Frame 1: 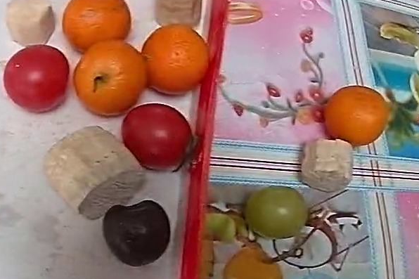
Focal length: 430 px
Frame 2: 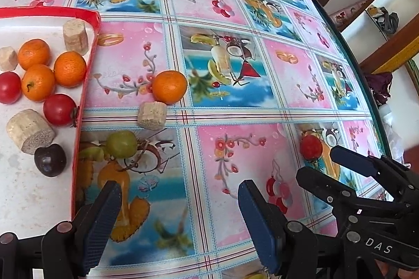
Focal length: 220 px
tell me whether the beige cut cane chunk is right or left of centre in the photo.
Left.
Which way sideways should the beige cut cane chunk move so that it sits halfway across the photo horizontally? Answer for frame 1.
Left.
